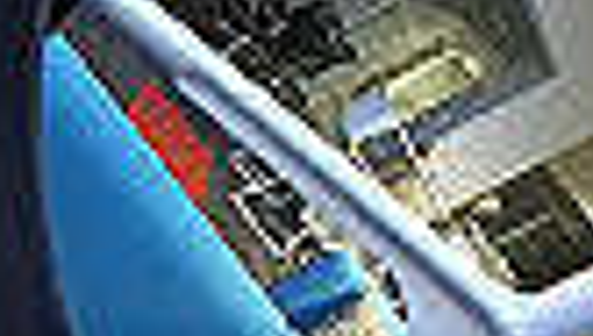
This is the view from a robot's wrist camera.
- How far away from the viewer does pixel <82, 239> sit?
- 1.026 m
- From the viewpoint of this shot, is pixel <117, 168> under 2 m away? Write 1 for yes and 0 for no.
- 1
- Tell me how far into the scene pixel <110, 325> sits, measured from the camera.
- 1.073 m
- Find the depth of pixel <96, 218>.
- 1.017 m
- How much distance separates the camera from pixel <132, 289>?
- 1.058 m
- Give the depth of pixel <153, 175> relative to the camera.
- 1.035 m
